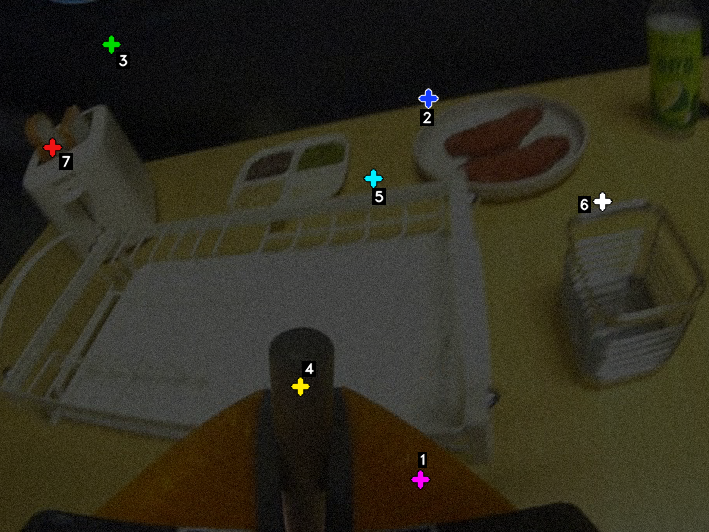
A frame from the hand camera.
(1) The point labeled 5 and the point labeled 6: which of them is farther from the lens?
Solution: the point labeled 5
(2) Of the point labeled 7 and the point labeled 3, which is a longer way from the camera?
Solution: the point labeled 3
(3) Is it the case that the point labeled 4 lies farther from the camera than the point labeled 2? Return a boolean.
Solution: false
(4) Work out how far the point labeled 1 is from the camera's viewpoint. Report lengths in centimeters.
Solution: 10.3 centimetres
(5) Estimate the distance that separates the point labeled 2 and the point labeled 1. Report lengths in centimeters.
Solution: 76.1 centimetres
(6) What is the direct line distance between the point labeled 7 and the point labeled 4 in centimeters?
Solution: 61.1 centimetres
